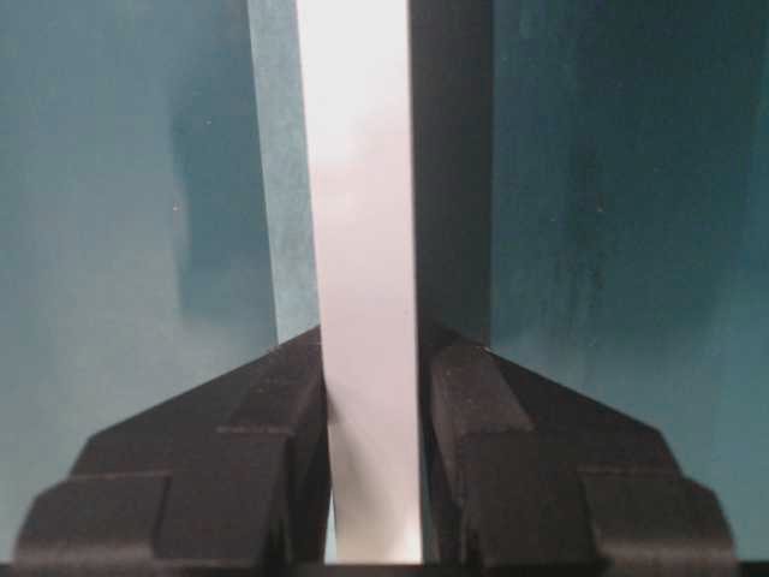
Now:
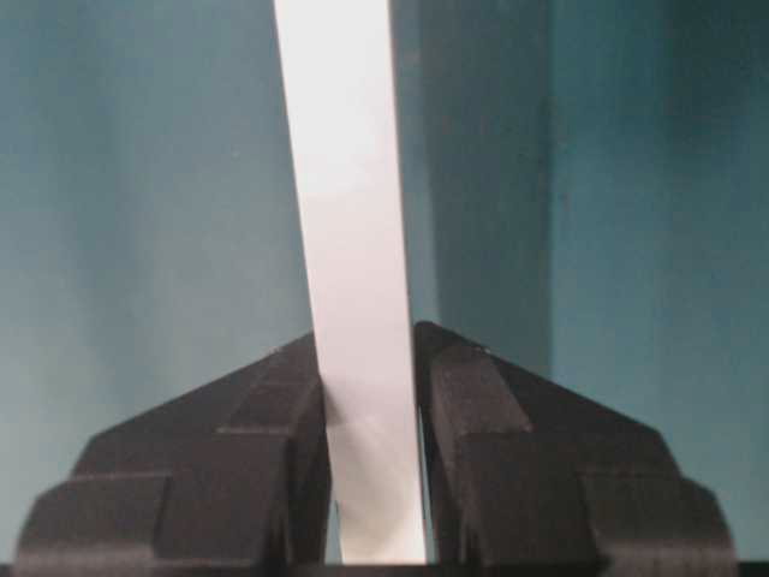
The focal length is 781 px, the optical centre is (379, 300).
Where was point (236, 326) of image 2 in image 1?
hidden
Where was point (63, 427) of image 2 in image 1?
out of view
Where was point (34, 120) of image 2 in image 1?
out of view
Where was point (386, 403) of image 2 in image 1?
moved
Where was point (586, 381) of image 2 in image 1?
hidden
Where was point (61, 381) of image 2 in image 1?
out of view
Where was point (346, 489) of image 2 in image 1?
moved
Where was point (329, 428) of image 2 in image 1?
moved
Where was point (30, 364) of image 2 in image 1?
out of view
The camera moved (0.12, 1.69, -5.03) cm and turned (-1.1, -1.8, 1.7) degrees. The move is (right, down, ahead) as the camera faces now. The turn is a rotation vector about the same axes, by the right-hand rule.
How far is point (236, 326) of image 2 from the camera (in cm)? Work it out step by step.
In image 1: hidden, so can't triangulate
Depth ≈ 23.4 cm
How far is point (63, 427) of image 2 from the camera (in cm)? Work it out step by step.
In image 1: out of view, so can't triangulate
Depth ≈ 25.3 cm
